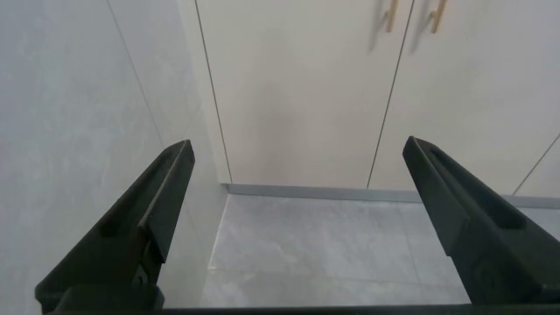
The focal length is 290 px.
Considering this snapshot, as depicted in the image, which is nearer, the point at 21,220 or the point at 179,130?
the point at 21,220

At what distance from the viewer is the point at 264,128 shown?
0.659 meters

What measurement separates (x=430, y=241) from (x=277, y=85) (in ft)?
1.947

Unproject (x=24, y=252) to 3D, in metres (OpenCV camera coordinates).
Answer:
(-0.235, 0.085, 0.260)

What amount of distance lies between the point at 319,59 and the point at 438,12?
0.209 meters

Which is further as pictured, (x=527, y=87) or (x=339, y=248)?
(x=339, y=248)

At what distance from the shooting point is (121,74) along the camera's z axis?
1.239 feet

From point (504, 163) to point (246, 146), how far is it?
0.635m

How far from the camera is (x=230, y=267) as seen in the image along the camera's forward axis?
0.736 meters

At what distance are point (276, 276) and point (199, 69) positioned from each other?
0.521 m

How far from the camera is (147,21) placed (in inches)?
16.66

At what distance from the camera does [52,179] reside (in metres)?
0.287

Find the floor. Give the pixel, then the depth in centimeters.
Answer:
[350, 254], 75.4 centimeters

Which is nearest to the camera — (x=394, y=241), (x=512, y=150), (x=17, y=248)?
(x=17, y=248)

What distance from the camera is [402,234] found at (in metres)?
0.792

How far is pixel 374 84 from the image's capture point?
0.567 metres

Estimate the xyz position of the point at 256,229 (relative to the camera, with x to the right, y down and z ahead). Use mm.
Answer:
(-63, 197, 809)

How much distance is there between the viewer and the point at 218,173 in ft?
2.527
